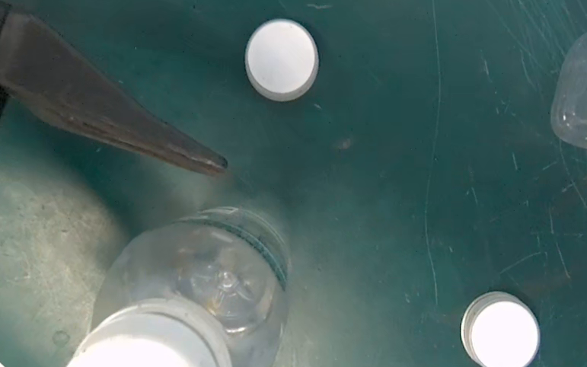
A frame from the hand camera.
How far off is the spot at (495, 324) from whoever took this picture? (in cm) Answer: Maybe 28.1cm.
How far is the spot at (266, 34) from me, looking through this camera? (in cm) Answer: I'd say 28.2cm.
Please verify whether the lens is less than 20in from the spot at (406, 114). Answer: yes
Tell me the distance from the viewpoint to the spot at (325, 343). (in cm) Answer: Depth: 29.1cm.
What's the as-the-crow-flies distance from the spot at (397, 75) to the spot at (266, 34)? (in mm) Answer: I get 78mm.
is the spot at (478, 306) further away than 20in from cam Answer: no
